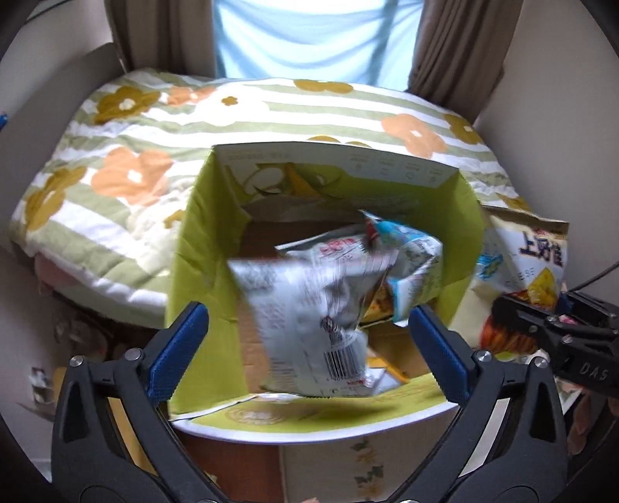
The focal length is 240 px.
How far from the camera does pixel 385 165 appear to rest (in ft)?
0.853

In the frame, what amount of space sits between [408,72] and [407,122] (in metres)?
0.502

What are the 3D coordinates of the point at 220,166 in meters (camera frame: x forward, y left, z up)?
(0.238, 0.096, 0.075)

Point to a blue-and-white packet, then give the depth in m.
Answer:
[410, 255], 0.231 m

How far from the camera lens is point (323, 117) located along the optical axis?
0.788 metres

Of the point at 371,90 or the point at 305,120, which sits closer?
the point at 305,120

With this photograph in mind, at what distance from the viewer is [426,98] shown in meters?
1.100

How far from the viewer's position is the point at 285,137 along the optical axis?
70.7cm

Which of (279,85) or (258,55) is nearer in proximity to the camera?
(279,85)

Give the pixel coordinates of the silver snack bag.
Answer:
[310, 321]

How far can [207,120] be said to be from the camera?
28.04 inches

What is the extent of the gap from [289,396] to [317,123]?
79.3 cm

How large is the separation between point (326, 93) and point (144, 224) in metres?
0.833

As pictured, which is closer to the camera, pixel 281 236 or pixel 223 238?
pixel 223 238

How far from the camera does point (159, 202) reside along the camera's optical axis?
52.4 cm

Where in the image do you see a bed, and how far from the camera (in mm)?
(128, 155), 538 mm

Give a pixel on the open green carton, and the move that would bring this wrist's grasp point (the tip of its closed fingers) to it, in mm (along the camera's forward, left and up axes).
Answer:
(205, 240), offset (77, 96, 31)

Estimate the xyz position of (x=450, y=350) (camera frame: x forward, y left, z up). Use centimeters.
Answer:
(6.9, -5.2, -4.2)

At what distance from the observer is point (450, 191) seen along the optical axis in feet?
0.878

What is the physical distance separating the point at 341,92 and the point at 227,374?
1.044 m

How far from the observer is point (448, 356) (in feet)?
0.222
